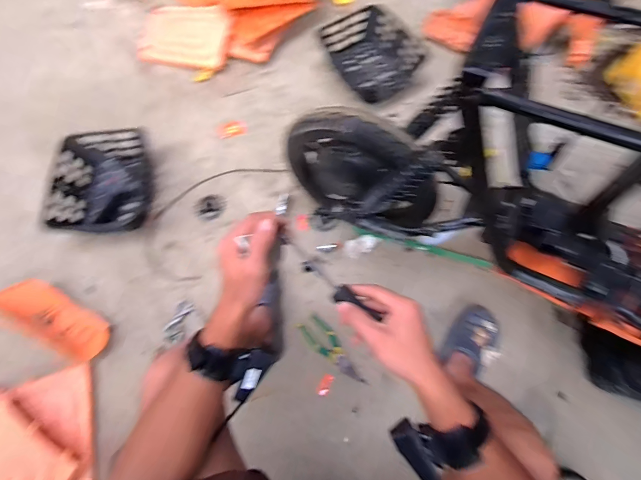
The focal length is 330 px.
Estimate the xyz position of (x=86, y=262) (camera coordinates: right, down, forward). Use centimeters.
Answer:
(-68.6, 6.6, 95.9)

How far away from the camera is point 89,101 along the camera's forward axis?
120.8 centimetres

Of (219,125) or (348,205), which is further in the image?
(219,125)

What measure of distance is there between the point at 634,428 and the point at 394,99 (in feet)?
3.608

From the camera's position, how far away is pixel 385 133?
60.6 centimetres

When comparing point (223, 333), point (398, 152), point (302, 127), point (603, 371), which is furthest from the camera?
point (603, 371)

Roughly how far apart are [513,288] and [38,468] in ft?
4.082

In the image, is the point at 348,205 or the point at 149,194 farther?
the point at 149,194

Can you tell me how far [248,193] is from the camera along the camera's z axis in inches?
40.12

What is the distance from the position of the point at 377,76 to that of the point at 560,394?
42.61 inches

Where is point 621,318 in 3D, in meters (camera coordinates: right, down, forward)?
(0.563, 0.146, 0.612)

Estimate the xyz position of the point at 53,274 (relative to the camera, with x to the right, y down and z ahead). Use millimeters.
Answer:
(-761, 99, 934)

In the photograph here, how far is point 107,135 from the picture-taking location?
39.28 inches

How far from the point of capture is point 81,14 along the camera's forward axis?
1.370 metres

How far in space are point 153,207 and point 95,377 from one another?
49.1 centimetres

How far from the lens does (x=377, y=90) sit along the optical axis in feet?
3.761

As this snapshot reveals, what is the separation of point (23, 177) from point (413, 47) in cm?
142.9

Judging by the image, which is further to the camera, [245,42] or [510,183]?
[245,42]

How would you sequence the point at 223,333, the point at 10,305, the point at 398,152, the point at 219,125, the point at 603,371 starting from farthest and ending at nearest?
1. the point at 219,125
2. the point at 10,305
3. the point at 603,371
4. the point at 398,152
5. the point at 223,333

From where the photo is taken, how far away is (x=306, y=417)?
814mm

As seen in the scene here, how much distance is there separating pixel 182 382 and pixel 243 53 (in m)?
1.167

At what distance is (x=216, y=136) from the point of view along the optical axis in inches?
44.12

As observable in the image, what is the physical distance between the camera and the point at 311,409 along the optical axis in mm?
818
